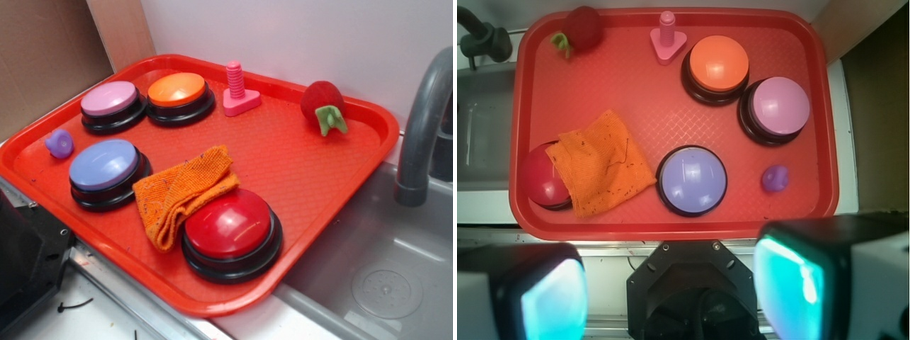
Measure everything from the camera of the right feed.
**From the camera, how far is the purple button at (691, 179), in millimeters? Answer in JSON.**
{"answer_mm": 260}

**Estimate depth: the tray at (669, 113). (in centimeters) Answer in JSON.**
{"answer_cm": 29.7}

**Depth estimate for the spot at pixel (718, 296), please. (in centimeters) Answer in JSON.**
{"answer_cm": 18.9}

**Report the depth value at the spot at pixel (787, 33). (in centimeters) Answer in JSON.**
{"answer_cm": 31.5}

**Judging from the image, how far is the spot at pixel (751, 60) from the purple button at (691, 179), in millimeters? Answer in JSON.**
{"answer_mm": 187}

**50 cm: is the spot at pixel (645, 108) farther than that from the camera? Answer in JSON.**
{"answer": false}

